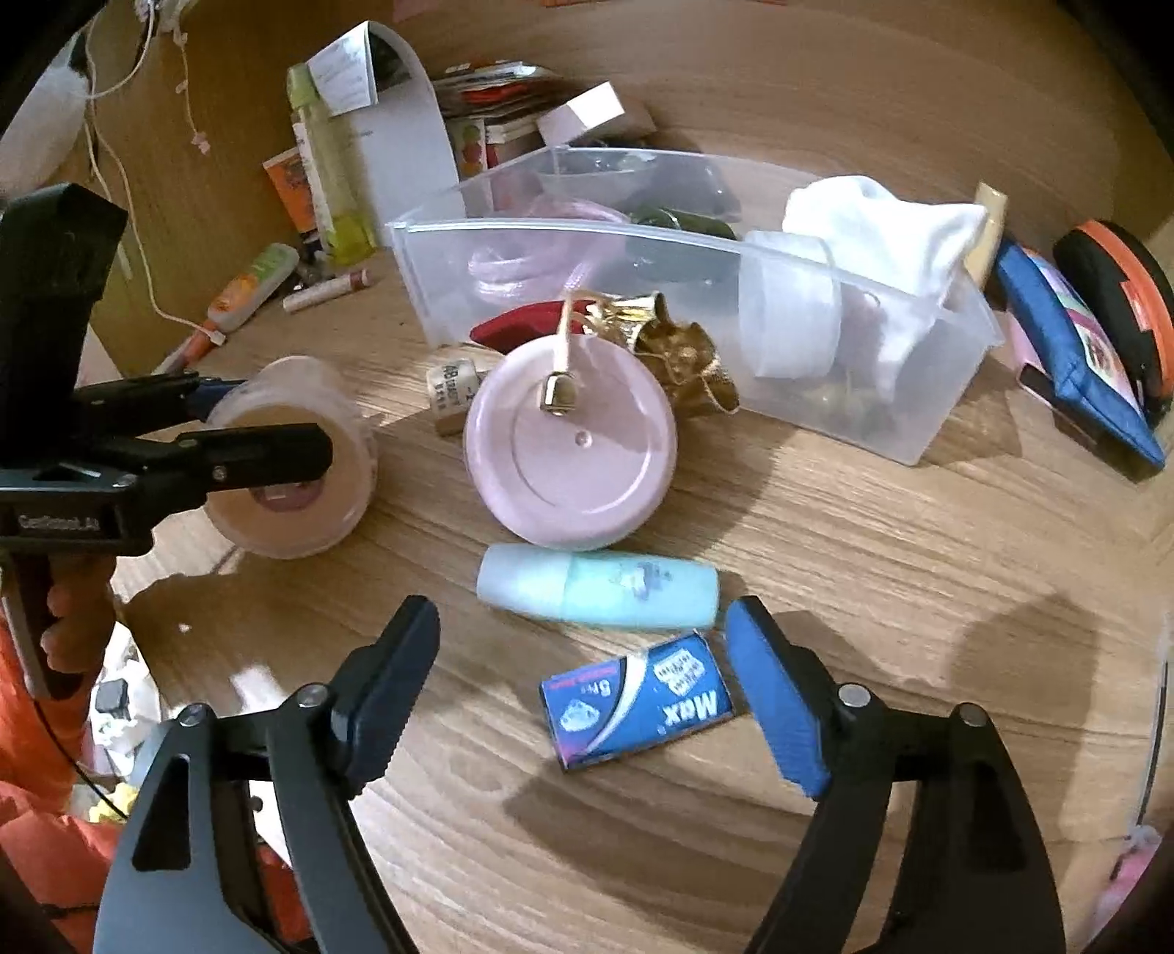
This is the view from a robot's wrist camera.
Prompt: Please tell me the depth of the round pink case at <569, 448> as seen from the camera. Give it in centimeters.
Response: 12.0 centimeters or so.

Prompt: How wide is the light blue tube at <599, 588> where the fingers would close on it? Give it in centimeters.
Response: Approximately 2.2 centimeters.

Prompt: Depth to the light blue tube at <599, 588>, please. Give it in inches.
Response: Somewhere near 4.8 inches.

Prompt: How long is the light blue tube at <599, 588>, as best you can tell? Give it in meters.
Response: It measures roughly 0.071 meters.

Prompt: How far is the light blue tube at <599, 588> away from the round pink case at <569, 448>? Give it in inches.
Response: 1.5 inches or so.

